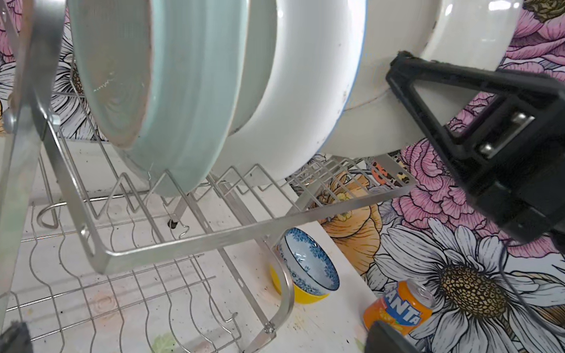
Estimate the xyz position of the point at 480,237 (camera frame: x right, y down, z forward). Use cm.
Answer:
(35.3, 10.2, 75.7)

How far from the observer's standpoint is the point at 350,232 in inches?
36.24

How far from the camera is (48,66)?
110 millimetres

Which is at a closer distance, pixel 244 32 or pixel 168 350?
pixel 244 32

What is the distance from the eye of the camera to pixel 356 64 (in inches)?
6.96

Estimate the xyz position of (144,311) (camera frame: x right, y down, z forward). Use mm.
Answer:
(-190, 172, 444)

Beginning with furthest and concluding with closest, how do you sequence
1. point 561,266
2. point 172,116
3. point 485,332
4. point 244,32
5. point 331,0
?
point 485,332 > point 561,266 > point 331,0 > point 172,116 > point 244,32

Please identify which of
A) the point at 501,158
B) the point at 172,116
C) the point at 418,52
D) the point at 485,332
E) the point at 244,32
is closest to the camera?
the point at 244,32

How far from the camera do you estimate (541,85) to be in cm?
20.5

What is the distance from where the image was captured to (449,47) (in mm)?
245

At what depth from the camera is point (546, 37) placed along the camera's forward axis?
27.16 inches

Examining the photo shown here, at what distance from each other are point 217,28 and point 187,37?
1.3cm

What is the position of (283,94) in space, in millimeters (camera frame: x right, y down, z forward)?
(-2, -42, 186)

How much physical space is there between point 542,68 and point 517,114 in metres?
0.59

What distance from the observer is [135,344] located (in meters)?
0.41

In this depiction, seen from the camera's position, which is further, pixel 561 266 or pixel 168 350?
pixel 561 266

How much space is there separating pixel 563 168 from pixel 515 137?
25 millimetres

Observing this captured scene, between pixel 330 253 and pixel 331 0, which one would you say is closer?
pixel 331 0

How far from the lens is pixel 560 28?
26.78 inches

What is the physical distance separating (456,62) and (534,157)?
0.237ft

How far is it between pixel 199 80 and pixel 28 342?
0.319 ft

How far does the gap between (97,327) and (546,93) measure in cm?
45.6

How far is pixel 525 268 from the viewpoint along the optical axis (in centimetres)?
71.9
